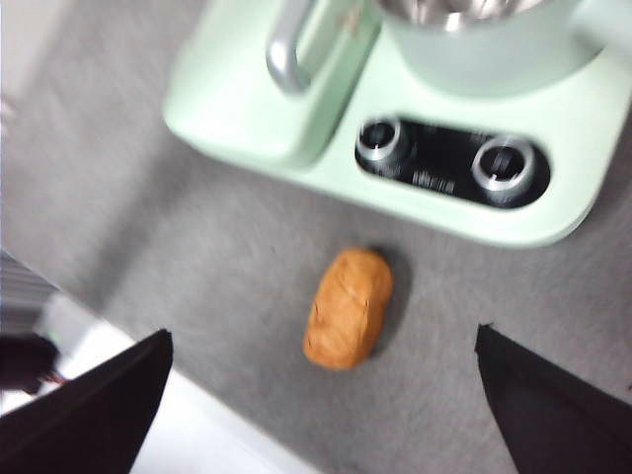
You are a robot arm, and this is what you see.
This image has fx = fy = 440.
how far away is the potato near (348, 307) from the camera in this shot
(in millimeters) Roughly 316 mm
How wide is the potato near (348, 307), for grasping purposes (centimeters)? Roughly 5.5 cm
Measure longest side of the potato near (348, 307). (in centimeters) Roughly 9.3 cm
